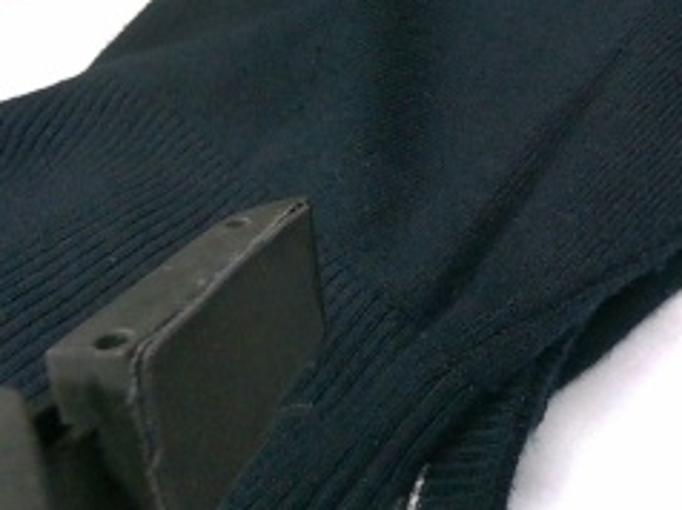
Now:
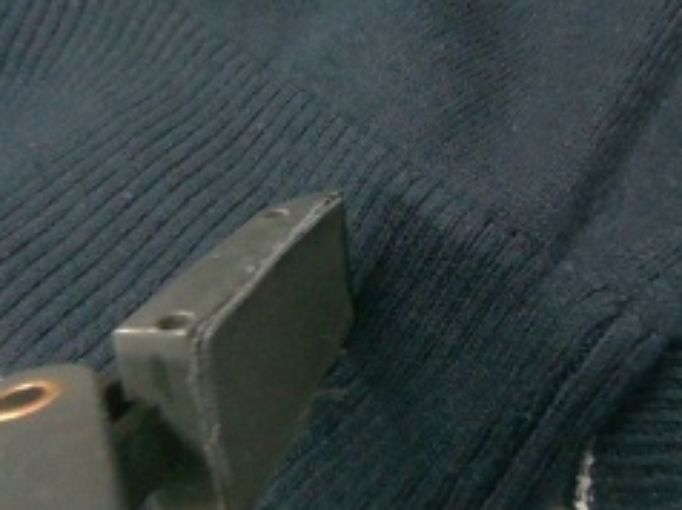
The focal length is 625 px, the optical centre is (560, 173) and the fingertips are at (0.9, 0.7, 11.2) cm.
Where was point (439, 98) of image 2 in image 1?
[360, 203]
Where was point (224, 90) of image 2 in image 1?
[202, 182]
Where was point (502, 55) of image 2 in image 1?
[413, 174]
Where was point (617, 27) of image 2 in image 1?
[491, 161]
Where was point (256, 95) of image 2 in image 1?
[225, 188]
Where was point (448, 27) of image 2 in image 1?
[377, 148]
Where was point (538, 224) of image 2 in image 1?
[410, 303]
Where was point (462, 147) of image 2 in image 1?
[371, 241]
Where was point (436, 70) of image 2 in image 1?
[362, 181]
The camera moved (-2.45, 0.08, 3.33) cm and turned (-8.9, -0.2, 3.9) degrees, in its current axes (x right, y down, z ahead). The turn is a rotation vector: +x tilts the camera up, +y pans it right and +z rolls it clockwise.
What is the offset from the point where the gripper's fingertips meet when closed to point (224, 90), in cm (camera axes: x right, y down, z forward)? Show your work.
Same point in image 1: (202, 182)
Lens distortion: small, but there's too little parallax to triangulate reliably
Depth by eye: about 13.1 cm
Right of the camera = (x - centre x) * depth / focal length = (224 - 560) * 13.1 / 625 = -7.0 cm
Down from the camera = (y - centre y) * depth / focal length = (90 - 173) * 13.1 / 625 = -1.7 cm
From the fingertips = (right, down, depth) - fingertips = (-7.0, -1.7, 13.1) - (0.9, 0.7, 11.2) = (-7.9, -2.4, 1.9) cm
Would the fingertips close on that exact spot? no
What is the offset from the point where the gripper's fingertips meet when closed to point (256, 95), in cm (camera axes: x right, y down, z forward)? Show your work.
Same point in image 1: (225, 188)
Lens distortion: small
With the camera's turn undone = (225, 188) rotated by (8.9, 0.2, -3.9) degrees = (224, 113)
Parallax in x = 224 - 256 = -32 px
Pixels from centre = 224 - 560 = -336 px
Depth = (focal length * move right - pixels from centre * move ahead) / parallax = (625 * (-2.45) - (-336) * 3.33) / (-32) = (-1531.25 - (-1118.88)) / (-32) = -412.37 / (-32) = 12.9 cm
Right of the camera = (x - centre x) * depth / focal length = (256 - 560) * 12.9 / 625 = -6.3 cm
Down from the camera = (y - centre y) * depth / focal length = (95 - 173) * 12.9 / 625 = -1.6 cm
From the fingertips = (right, down, depth) - fingertips = (-6.3, -1.6, 12.9) - (0.9, 0.7, 11.2) = (-7.2, -2.3, 1.7) cm
Would the fingertips close on that exact spot? no
